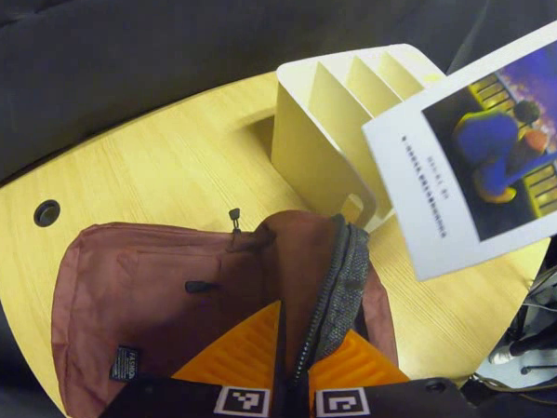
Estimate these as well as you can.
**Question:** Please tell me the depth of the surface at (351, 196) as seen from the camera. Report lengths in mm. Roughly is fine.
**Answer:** 355 millimetres

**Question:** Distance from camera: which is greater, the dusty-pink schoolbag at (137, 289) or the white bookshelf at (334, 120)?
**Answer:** the white bookshelf

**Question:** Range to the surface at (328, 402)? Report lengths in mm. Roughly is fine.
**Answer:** 66 millimetres

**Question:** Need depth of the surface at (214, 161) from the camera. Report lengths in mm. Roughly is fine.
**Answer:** 479 millimetres

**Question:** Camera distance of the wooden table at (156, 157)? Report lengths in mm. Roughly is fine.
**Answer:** 466 millimetres

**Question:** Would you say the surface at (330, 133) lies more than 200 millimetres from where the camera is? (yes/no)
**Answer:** yes

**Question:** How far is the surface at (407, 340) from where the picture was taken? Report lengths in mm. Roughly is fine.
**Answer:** 354 millimetres

